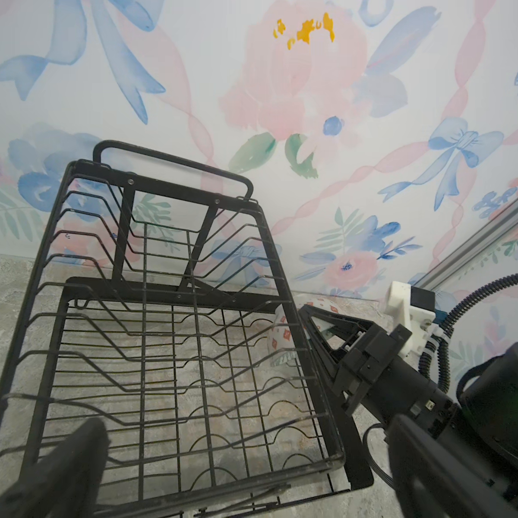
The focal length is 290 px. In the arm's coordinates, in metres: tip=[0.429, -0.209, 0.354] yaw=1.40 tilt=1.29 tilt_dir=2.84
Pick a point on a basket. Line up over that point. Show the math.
Basket: at (158, 288)
Going straight down, the gripper lands at: (174, 495)
Gap right in the image ≈ -0.029 m
Gap up in the image ≈ 0.273 m
Image right, in the arm's axes = (cos(yaw), sin(yaw)) = (cos(1.40), sin(1.40)) = (0.170, 0.985)
Image up, in the arm's axes = (-sin(yaw), cos(yaw)) = (-0.985, 0.170)
Move = gap right × image right + gap up × image up = -0.029 × (0.170, 0.985) + 0.273 × (-0.985, 0.170) = (-0.274, 0.018) m
New position = tip + move = (0.429, -0.209) + (-0.274, 0.018) = (0.155, -0.191) m
Distance to move = √((-0.274)² + 0.018²) = 0.275 m
Already lined up (within 0.02 m)? 0.275 ≥ 0.02, so no
